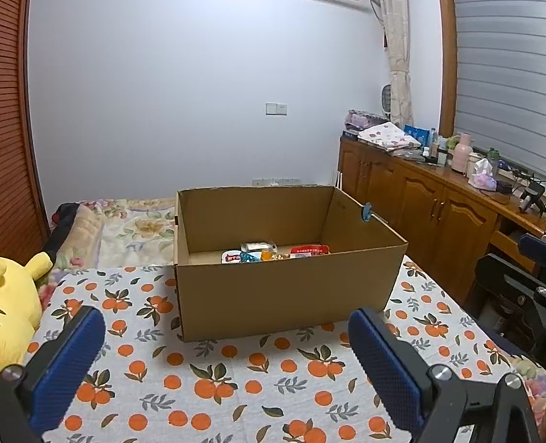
How far is pixel <62, 94> from me, looking through this camera? In m, please. Number only. -> 1.57
How far is pixel <145, 16> from me, looking through this camera? In m, please. Number only. -> 1.55
What's the camera depth reading for pixel <309, 164>? In m, please. Number only. -> 2.45
